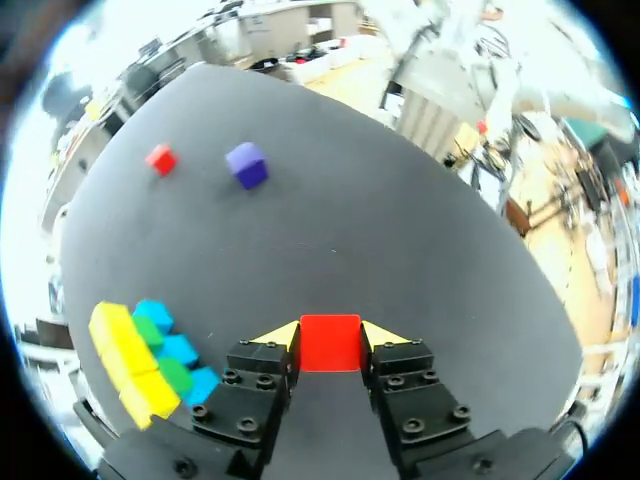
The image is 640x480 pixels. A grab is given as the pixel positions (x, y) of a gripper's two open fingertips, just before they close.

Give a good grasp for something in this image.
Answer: [[229, 185], [272, 157]]

